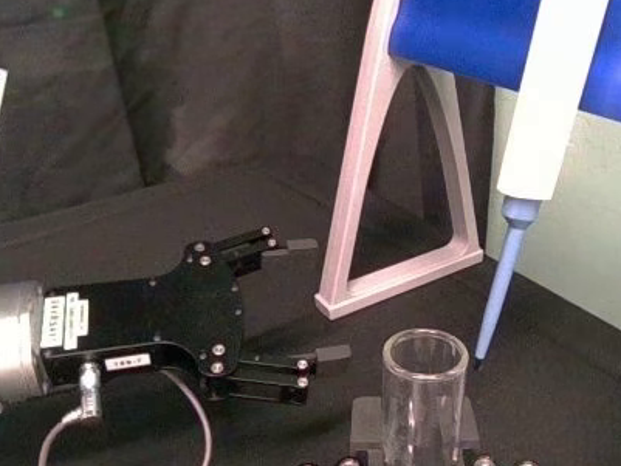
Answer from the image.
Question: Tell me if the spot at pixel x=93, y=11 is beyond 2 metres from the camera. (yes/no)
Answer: no

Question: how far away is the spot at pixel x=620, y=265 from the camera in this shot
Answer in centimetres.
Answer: 78.3 centimetres

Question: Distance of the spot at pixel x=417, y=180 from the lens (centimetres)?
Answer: 91.9 centimetres

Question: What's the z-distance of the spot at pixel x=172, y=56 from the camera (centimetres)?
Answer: 70.4 centimetres

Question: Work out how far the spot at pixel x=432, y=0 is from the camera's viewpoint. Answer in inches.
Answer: 14.9 inches

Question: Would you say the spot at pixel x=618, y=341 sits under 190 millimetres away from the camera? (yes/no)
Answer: no

